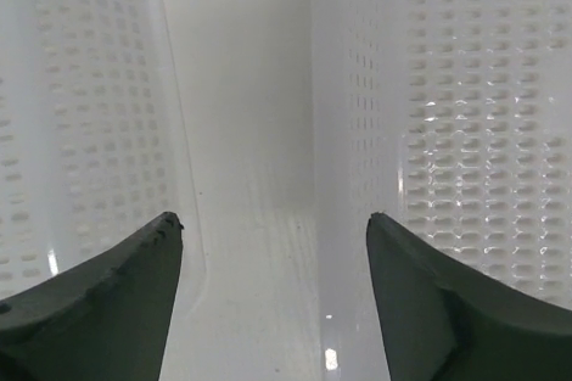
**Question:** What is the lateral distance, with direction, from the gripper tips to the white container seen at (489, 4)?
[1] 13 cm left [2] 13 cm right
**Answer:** 2

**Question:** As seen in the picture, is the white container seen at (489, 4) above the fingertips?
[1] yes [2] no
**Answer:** 1

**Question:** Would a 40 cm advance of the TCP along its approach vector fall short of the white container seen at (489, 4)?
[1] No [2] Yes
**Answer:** 1

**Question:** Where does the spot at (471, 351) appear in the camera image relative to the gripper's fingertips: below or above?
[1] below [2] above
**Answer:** 1

